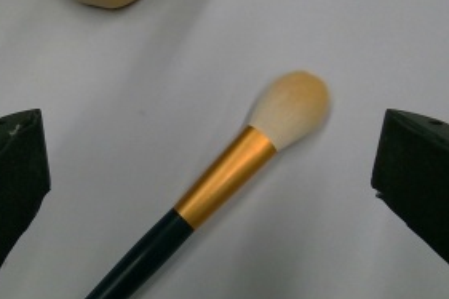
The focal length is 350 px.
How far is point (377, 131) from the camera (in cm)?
14.2
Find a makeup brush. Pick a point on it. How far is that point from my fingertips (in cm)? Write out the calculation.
Where the fingertips would meet: pixel (216, 144), depth ≈ 11.4 cm
Makeup brush: pixel (291, 106), depth ≈ 13.9 cm
Forward = object depth − fingertip depth = 13.9 − 11.4 = 2.5 cm
Right of the fingertips ≈ 3.2 cm
Down from the fingertips ≈ -1.4 cm
Distance = √(forward² + right² + down²) = √(2.5² + 3.2² + (-1.4)²) = 4.3 cm
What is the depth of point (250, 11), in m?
0.172
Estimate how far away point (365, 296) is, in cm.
12.1
